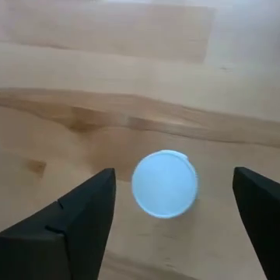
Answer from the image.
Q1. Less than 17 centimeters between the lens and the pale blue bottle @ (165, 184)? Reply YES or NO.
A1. YES

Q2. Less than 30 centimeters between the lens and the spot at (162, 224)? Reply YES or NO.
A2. YES

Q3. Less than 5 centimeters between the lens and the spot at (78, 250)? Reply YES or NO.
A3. NO

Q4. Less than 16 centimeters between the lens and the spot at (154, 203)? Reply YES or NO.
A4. YES

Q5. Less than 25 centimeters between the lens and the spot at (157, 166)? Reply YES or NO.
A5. YES

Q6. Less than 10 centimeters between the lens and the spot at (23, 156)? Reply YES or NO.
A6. NO

